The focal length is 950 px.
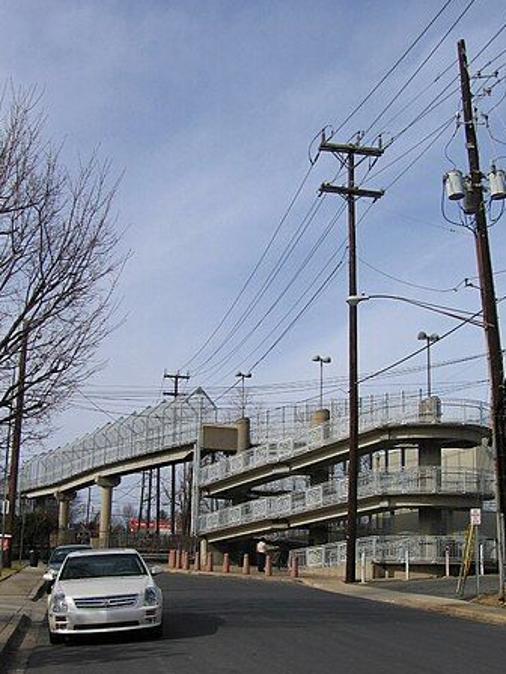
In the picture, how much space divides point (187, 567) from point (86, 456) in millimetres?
25569

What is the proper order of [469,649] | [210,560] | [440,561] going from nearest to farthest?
[469,649] < [440,561] < [210,560]

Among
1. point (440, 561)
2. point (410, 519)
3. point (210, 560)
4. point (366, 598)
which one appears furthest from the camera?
point (210, 560)

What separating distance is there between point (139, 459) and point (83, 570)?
176 ft

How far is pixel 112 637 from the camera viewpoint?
1531cm

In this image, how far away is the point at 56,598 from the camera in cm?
1468

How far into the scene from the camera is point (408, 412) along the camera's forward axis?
41.3 metres

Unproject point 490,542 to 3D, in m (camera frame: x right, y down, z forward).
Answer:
(9.89, 8.58, 39.10)

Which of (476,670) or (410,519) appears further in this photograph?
(410,519)

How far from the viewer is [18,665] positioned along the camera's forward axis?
1293 cm

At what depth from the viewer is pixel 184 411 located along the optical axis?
209ft

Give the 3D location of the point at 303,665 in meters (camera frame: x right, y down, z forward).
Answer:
(0.63, 4.12, 11.75)

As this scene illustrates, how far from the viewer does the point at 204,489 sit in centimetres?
6005

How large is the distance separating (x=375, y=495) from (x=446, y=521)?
13.3 ft

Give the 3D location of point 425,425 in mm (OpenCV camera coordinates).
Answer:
(7455, 3815, 40748)

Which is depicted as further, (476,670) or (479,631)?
(479,631)

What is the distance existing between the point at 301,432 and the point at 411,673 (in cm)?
3790

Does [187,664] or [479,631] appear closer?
[187,664]

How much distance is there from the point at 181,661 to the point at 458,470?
30610mm

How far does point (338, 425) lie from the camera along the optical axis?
4454cm

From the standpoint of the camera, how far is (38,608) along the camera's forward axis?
2262 cm

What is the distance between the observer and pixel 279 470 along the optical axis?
50649 millimetres

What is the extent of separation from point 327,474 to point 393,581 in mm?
16264
